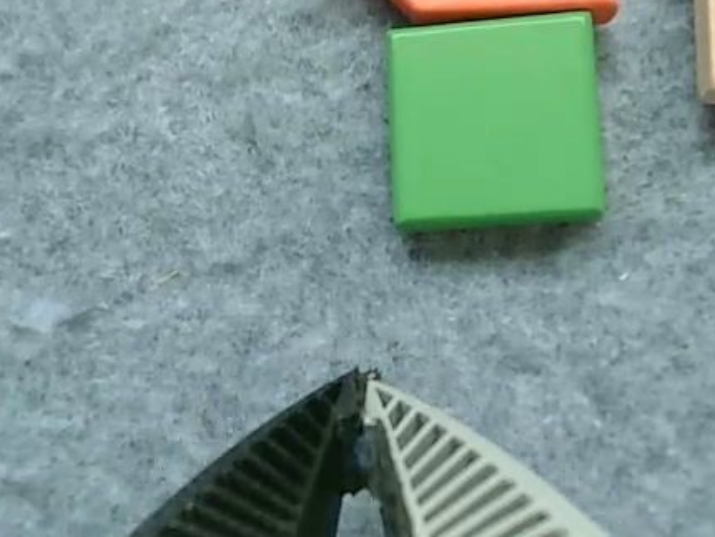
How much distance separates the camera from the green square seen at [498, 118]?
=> Approximately 12.4 centimetres.
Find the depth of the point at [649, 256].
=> Approximately 12.6 centimetres.
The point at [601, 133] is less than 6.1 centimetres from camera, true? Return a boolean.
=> False
